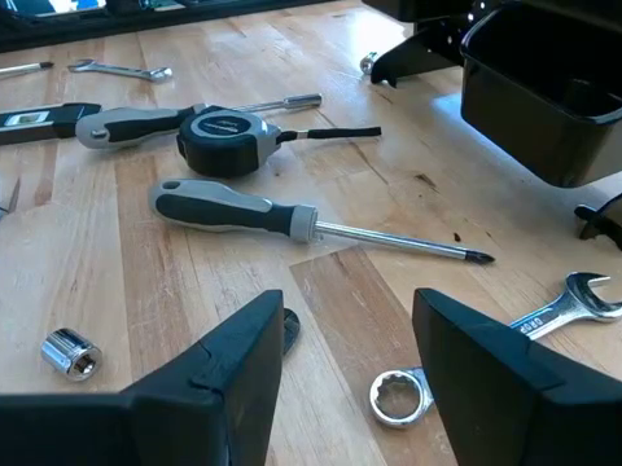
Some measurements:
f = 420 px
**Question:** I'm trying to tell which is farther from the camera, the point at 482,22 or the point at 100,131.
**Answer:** The point at 100,131.

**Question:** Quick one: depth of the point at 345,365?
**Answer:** 7.3 in.

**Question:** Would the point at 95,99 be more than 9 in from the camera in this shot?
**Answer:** Yes.

